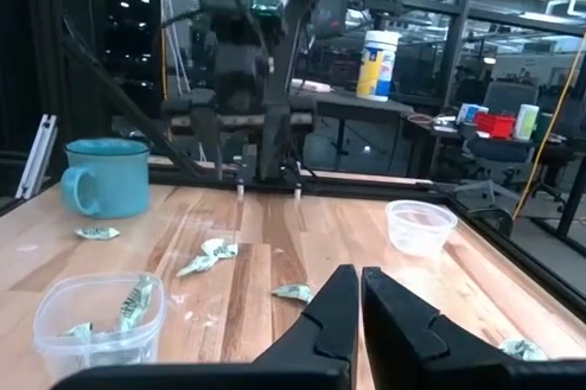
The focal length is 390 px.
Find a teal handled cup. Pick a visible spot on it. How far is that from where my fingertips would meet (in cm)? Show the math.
Where the fingertips would meet: pixel (364, 280), depth ≈ 10.9 cm
Teal handled cup: pixel (104, 177), depth ≈ 52.1 cm
Forward = object depth − fingertip depth = 52.1 − 10.9 = 41.2 cm
Right of the fingertips ≈ -31.3 cm
Down from the fingertips ≈ -7.0 cm
Total distance = √(forward² + right² + down²) = √(41.2² + (-31.3)² + (-7.0)²) = 52.2 cm
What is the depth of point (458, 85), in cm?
367.5
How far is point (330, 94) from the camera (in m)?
1.321
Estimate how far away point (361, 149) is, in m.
3.767
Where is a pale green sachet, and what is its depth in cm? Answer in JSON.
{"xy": [91, 232], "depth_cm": 49.8}
